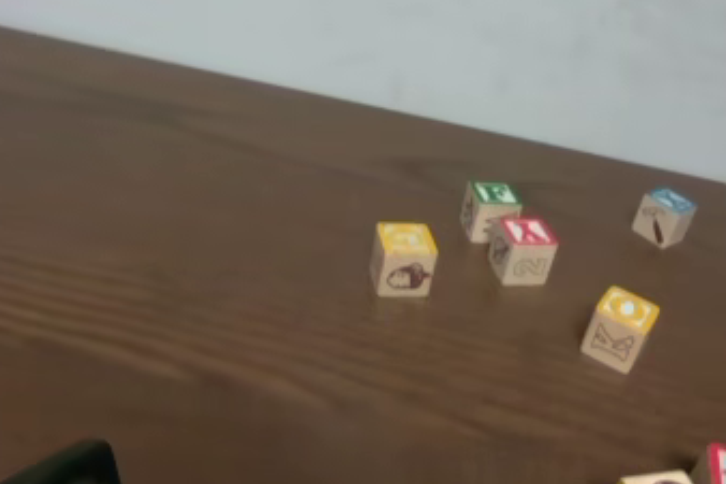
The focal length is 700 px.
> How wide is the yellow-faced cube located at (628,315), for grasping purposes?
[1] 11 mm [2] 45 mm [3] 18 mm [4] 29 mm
4
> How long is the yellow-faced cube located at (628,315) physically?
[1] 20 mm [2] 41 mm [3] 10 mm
2
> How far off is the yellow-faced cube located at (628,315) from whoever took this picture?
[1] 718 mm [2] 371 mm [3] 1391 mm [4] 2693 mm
2
